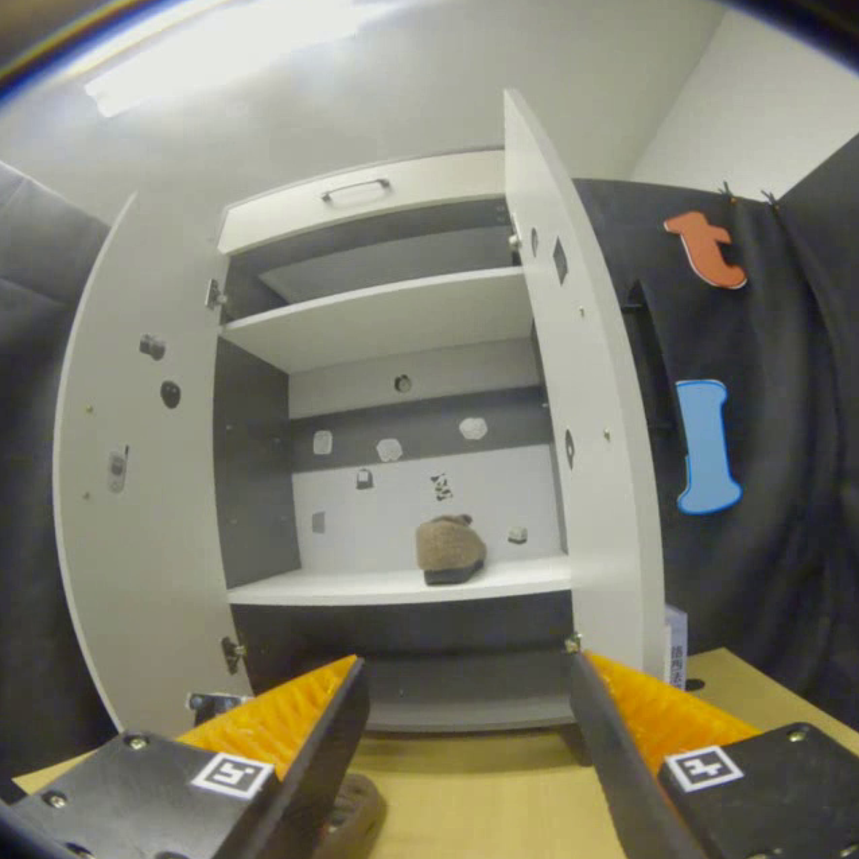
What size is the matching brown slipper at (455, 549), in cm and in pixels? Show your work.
Real span ≈ 9.1 cm
Edge pixels: (415, 552), (485, 547)
Span in pixels = √((485 − 415)² + (552 − 547)²) = 70 px
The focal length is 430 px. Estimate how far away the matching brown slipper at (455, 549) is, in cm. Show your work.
Distance from the camera = focal length × real span / span in pixels = 430 × 9.1 / 70 = 55.9 cm
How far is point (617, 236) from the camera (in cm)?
83.2
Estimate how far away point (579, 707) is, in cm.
13.2
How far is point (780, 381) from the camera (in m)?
0.789
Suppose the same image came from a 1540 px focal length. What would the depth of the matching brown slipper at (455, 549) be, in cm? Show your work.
Distance from the camera = focal length × real span / span in pixels = 1540 × 9.1 / 70 = 200.2 cm
